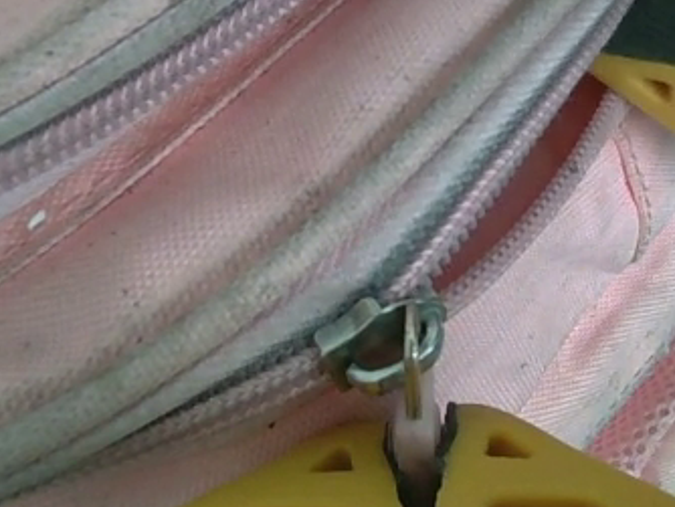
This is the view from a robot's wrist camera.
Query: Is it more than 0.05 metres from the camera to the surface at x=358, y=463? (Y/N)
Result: Y.
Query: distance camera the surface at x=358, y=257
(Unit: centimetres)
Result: 8.3 centimetres.
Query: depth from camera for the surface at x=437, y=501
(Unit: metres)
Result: 0.073 metres.
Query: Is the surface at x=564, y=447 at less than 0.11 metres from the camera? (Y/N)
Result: Y.
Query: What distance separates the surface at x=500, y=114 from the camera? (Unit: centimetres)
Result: 8.6 centimetres.
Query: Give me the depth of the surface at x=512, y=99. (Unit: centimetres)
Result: 8.6 centimetres.
